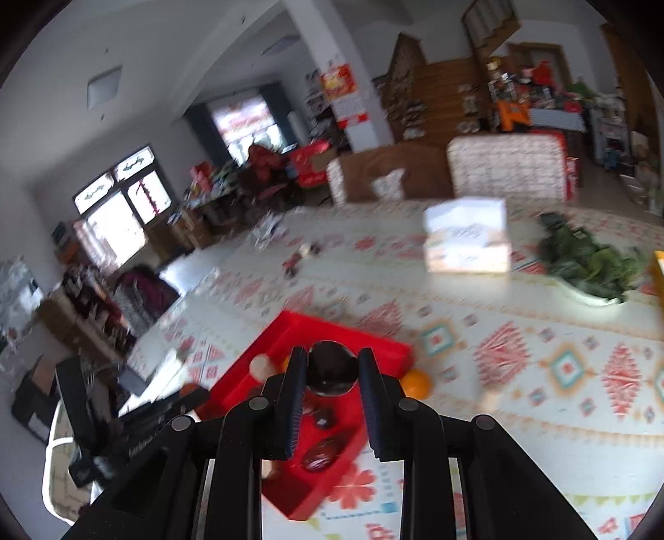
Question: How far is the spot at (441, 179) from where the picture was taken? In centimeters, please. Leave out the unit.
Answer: 80.5

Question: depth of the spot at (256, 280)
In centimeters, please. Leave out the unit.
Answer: 64.4

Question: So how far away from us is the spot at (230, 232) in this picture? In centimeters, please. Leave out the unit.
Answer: 405.8

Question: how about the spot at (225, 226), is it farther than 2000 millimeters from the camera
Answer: yes

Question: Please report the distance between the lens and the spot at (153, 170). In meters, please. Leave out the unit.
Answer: 3.975

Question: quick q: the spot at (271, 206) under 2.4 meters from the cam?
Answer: no

